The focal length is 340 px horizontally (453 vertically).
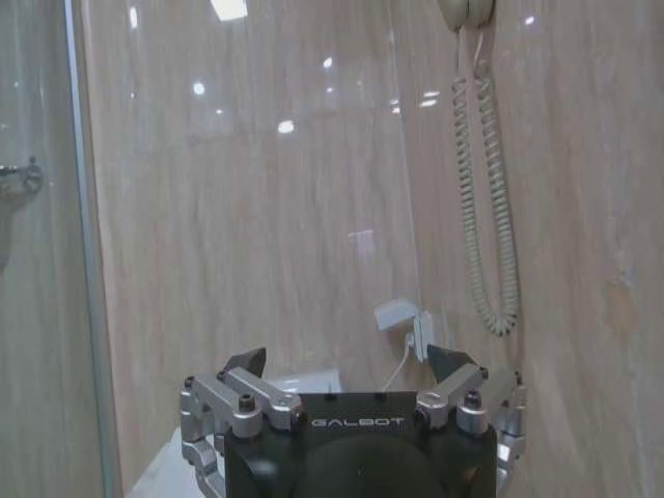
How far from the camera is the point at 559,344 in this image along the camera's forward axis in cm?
35.6

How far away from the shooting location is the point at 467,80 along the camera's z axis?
1.490 ft

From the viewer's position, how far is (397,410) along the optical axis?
0.454ft

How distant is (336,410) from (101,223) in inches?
51.38

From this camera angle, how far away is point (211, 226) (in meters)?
1.125

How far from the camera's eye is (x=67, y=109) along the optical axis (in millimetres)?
1116

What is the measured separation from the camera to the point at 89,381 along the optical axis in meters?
1.089

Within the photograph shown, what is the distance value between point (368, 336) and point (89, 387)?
0.924 m

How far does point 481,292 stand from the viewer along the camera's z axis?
0.442 metres

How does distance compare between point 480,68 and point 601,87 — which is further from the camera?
point 480,68

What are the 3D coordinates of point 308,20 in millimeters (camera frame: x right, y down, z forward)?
(-91, -584, 1107)

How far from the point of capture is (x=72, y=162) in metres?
1.104

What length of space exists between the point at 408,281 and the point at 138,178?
3.115ft

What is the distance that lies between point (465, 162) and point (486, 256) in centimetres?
10.0

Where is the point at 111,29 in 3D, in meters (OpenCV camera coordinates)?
(-0.776, -0.584, 1.145)

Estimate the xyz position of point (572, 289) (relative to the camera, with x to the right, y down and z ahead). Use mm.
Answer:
(234, 26, 330)

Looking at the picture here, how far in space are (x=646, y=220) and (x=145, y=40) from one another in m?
1.361

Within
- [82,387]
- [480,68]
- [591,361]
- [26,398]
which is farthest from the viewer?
[82,387]

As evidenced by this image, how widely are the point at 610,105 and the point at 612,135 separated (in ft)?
0.059

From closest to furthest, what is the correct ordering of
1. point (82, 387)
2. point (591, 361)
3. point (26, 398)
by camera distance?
point (591, 361), point (26, 398), point (82, 387)

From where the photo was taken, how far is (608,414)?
0.294 meters

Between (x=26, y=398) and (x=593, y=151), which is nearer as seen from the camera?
(x=593, y=151)

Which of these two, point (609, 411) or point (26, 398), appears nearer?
point (609, 411)
